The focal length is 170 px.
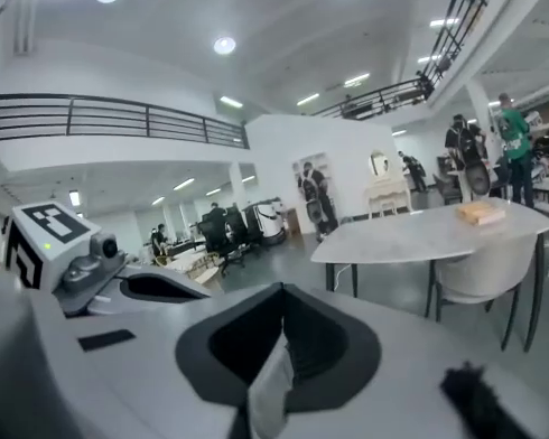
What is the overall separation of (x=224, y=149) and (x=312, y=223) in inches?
110.64

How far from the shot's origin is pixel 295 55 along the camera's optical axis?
351.4 cm

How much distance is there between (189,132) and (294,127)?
250.3 centimetres

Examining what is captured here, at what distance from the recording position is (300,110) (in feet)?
18.602

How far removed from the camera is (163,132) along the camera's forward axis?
2793 millimetres

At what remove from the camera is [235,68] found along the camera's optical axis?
3576 millimetres

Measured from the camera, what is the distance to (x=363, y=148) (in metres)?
3.218

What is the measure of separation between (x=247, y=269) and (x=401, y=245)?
2646mm

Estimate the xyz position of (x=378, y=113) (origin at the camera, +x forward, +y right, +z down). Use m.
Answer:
(3.784, 3.023, -3.060)

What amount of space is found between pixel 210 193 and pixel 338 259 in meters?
6.079

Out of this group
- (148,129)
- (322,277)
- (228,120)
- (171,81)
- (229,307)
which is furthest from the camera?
(228,120)

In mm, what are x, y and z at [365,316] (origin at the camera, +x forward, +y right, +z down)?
(65, 40, 45)

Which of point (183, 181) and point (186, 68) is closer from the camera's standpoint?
point (186, 68)

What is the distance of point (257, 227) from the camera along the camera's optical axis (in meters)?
3.842

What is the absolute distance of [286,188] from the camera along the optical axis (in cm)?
427.6

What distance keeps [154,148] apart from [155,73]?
228.8 cm

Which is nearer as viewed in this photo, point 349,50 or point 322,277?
point 322,277

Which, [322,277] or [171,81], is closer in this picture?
[322,277]

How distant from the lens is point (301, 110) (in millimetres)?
5657

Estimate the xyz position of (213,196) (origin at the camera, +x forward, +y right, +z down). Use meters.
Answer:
(5.984, -2.260, -0.818)

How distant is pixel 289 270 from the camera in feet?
8.057

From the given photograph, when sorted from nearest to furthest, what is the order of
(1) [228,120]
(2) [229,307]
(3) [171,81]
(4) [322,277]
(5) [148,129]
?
(2) [229,307], (4) [322,277], (5) [148,129], (3) [171,81], (1) [228,120]

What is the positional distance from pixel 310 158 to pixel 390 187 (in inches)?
76.08
